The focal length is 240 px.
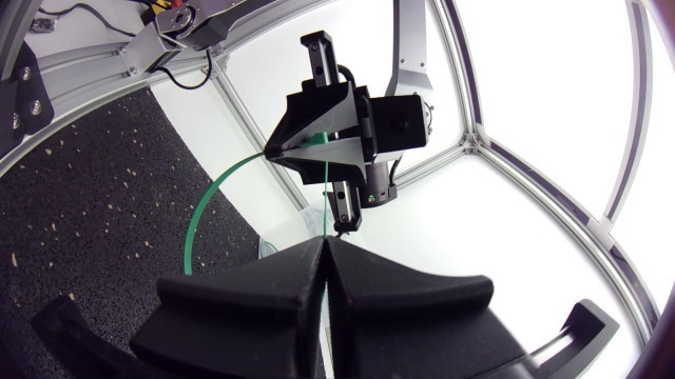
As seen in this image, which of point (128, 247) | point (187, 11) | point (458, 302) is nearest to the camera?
point (458, 302)

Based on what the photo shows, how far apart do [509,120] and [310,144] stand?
31.65 inches

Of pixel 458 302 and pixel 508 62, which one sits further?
pixel 508 62

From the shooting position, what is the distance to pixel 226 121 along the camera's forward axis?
0.598 metres

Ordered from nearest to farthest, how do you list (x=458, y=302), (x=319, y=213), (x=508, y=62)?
(x=458, y=302)
(x=319, y=213)
(x=508, y=62)

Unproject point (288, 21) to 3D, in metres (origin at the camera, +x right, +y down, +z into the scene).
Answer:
(-0.116, -0.460, 0.592)

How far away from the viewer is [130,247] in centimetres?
17.1

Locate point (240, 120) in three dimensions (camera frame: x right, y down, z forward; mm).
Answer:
(-266, -176, 689)

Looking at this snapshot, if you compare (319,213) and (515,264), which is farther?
(515,264)

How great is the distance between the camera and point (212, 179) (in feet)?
1.379

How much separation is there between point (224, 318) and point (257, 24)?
71.0 centimetres

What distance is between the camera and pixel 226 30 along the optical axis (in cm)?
25.9

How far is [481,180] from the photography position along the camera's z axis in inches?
30.05

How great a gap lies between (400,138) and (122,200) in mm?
285

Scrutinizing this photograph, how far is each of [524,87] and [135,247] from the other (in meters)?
0.905

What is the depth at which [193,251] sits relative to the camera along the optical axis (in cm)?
26.6

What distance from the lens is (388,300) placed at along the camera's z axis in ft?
0.123

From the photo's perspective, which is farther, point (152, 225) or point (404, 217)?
point (404, 217)

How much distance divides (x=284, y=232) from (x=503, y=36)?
0.794 meters

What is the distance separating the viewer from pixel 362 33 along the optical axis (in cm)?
64.3

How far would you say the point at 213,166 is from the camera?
0.441 metres

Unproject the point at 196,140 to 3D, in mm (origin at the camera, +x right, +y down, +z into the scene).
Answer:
(-256, -73, 416)

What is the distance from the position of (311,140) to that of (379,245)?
683 mm
